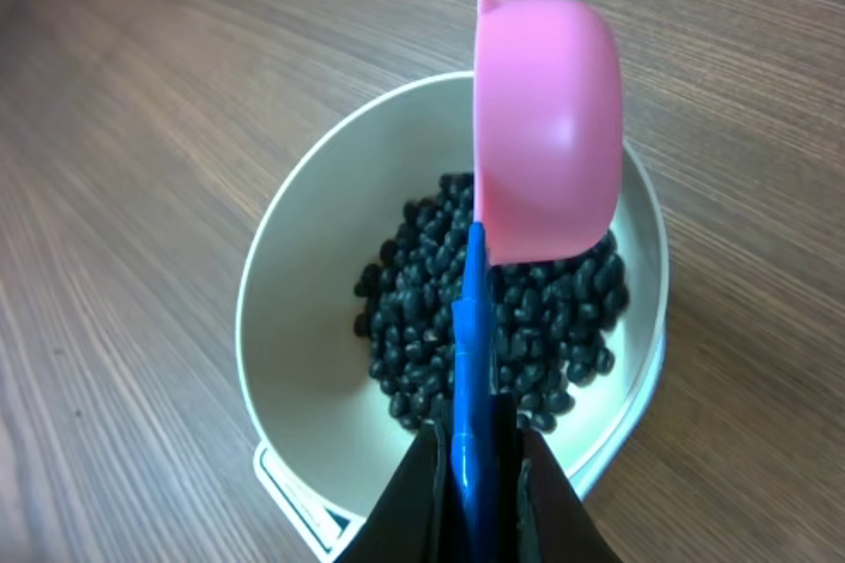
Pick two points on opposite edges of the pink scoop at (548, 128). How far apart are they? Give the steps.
Physical span: about 3.6 cm
Opposite edges: (474, 128), (621, 128)
Span in pixels = 621 - 474 = 147 px
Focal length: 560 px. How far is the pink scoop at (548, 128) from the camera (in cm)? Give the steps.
Distance from the camera = focal length * physical span / span in pixels = 560 * 3.6 / 147 = 13.7 cm
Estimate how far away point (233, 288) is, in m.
0.373
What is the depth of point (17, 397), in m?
0.428
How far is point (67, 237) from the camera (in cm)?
46.9
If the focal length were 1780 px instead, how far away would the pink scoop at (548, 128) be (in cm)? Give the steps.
Distance from the camera = focal length * physical span / span in pixels = 1780 * 3.6 / 147 = 43.6 cm
